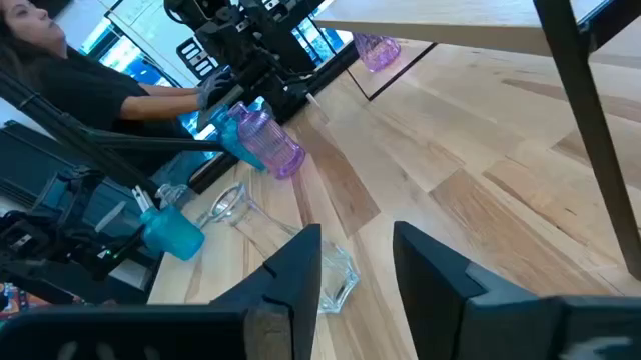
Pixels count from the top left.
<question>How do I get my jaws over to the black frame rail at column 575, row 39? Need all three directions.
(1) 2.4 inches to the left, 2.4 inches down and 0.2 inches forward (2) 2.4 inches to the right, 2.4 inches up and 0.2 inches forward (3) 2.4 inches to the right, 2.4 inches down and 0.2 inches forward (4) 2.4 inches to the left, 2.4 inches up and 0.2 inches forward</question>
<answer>2</answer>
